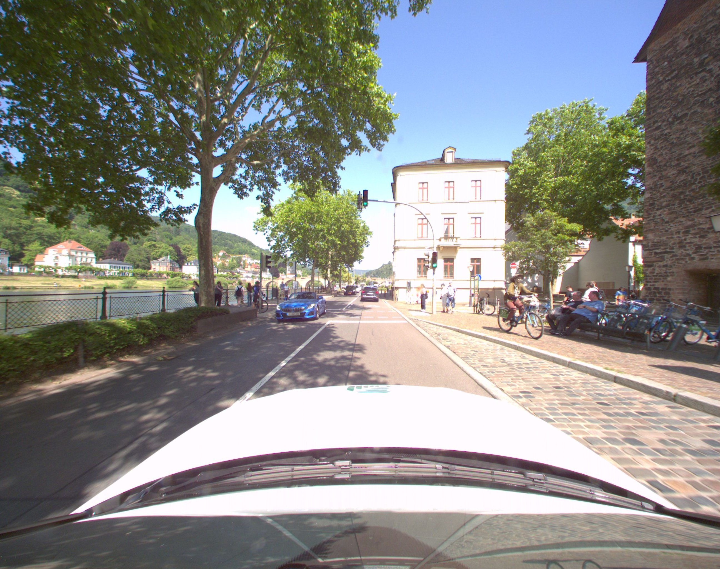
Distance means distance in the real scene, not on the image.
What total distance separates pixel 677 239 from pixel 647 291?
9.08 ft

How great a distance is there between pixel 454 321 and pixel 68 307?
13.0 metres

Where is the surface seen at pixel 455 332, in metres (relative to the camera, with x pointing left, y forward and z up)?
(-2.86, 8.50, -1.55)

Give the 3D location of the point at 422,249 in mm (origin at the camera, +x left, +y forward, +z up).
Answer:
(-5951, 28145, 3434)

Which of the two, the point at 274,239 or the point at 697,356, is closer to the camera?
the point at 697,356

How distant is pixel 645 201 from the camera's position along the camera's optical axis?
47.2 ft

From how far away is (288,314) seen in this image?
465 inches

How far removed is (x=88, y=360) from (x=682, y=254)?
2203 centimetres

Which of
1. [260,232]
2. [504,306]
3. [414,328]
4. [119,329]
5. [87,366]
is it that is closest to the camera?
[87,366]

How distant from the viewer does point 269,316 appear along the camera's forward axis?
14.1 metres

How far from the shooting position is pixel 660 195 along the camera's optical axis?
13.7 metres

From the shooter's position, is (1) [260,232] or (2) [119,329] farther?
(1) [260,232]

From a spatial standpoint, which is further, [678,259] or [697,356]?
[678,259]

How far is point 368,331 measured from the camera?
29.3ft

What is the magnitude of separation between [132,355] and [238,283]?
39.1 ft

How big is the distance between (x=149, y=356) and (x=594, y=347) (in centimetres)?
1001

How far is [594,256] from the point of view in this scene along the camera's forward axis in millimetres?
44057

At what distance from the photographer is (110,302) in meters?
10.0

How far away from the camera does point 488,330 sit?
26.5ft

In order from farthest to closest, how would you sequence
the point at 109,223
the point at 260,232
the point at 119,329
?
the point at 260,232
the point at 109,223
the point at 119,329

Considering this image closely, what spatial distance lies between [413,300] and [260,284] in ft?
45.4

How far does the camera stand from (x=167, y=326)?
23.8 ft

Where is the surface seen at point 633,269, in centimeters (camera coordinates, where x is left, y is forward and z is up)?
(-2216, 2225, 106)
